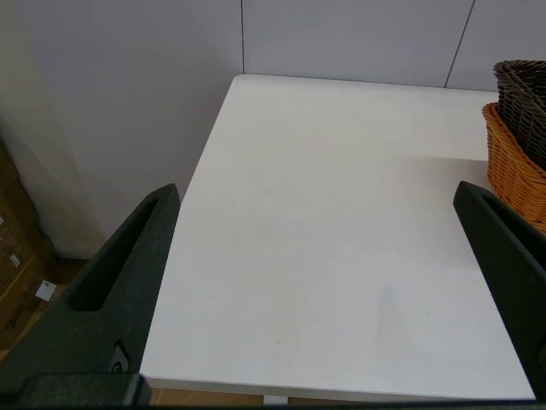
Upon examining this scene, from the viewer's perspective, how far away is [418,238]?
398mm

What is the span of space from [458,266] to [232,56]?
55.3cm

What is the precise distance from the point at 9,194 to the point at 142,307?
1.111 metres

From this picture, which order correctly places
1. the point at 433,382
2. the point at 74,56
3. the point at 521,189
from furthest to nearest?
the point at 74,56, the point at 521,189, the point at 433,382

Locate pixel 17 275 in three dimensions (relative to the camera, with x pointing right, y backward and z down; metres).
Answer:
(-0.712, -1.059, 0.197)

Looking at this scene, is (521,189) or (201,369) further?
(521,189)

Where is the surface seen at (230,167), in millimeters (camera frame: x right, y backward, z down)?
(-56, -487, -49)

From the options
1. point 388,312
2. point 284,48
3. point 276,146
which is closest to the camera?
point 388,312

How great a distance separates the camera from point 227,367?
0.943 feet

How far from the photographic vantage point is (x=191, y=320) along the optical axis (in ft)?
1.041

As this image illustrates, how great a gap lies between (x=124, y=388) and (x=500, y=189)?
0.471 metres

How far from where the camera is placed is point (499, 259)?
93 mm

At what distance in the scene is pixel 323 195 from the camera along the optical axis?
0.450m

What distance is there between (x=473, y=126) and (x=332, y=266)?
410 millimetres

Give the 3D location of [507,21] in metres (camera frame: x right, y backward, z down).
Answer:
(0.413, -0.620, -0.322)

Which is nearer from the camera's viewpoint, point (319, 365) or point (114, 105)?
point (319, 365)

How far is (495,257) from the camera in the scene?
9.5cm

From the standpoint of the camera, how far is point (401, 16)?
629 mm

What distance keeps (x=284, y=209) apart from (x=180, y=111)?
18.62 inches

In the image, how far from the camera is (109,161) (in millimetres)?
910

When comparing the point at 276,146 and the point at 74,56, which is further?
the point at 74,56

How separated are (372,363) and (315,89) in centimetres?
51.8

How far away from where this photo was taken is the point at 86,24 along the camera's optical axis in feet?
2.273
